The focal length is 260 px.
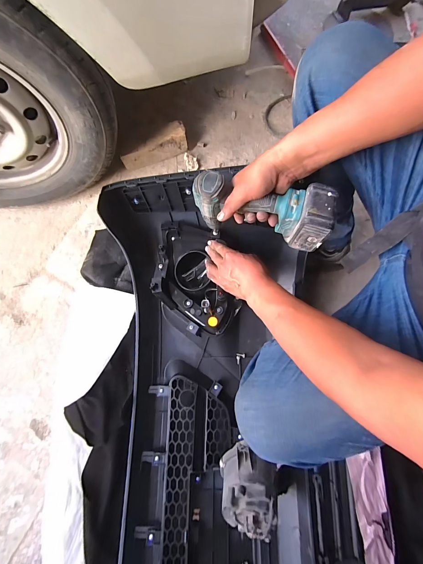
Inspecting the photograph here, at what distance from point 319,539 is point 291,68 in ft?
4.369

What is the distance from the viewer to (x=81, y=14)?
0.373 m

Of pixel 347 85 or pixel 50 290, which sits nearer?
pixel 347 85

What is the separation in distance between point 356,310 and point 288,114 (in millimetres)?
767

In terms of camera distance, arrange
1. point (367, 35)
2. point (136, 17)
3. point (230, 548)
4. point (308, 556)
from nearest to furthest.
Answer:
point (367, 35), point (136, 17), point (308, 556), point (230, 548)

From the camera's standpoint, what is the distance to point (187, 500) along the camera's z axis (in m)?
0.643

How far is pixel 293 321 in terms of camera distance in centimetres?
38.0

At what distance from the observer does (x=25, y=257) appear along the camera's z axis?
828 mm

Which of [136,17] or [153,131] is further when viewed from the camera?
[153,131]

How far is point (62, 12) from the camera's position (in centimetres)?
36.6

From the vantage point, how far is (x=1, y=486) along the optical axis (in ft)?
2.396

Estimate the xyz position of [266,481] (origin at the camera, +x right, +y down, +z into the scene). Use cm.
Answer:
(11.4, 38.6, 56.0)

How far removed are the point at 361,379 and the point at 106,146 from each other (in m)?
0.749

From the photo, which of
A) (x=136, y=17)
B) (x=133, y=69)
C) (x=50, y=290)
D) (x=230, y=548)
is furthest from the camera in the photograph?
(x=50, y=290)

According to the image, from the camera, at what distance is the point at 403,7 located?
860mm

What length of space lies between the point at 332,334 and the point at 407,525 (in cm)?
69.0

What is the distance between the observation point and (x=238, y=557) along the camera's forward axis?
25.82 inches

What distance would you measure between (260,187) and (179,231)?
0.275 metres

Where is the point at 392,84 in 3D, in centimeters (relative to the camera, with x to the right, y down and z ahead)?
(21.2, -23.2, 25.8)

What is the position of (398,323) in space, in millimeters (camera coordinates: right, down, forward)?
(282, 59, 378)

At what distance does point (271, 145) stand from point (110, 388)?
866 mm

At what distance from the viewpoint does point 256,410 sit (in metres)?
0.394

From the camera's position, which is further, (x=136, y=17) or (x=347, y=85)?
(x=136, y=17)
